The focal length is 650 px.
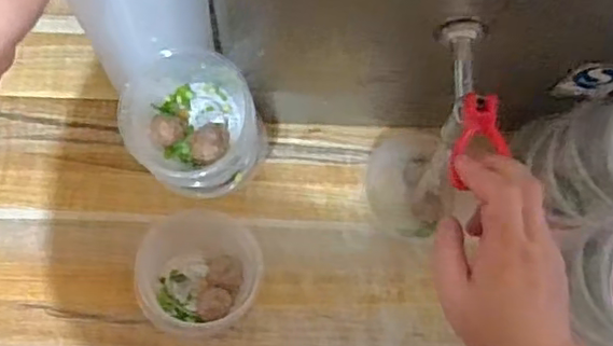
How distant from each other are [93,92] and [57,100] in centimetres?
3.9

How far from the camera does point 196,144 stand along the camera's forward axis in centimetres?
57.3

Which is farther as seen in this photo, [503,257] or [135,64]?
[135,64]

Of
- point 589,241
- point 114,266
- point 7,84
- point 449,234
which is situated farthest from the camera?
point 7,84

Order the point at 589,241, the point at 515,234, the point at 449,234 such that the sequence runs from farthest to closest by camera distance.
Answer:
the point at 589,241 > the point at 449,234 > the point at 515,234

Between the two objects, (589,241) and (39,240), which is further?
(39,240)

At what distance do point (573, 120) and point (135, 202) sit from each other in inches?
16.82

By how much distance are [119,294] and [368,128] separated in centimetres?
31.3

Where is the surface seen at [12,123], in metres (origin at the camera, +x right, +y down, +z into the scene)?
(-0.314, -0.053, 0.690)

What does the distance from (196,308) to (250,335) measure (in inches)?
2.49

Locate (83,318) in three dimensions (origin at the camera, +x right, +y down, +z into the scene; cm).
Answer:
(-21.7, 14.1, 63.2)

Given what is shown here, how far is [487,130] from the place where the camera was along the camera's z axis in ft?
1.399

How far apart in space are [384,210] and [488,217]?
0.275 metres

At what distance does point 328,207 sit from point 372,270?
7.9 cm

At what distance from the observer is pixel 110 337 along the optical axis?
625mm

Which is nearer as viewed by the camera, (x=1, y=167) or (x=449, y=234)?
(x=449, y=234)

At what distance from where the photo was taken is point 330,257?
2.152 feet

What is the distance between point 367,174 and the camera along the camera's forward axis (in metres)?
0.681

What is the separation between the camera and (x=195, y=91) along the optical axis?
0.595 m

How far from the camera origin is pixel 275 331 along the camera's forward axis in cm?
63.2

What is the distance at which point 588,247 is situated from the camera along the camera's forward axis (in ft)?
1.809

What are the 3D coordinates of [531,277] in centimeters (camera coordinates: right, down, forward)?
(13.5, 6.3, 39.7)

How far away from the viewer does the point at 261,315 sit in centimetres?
63.7
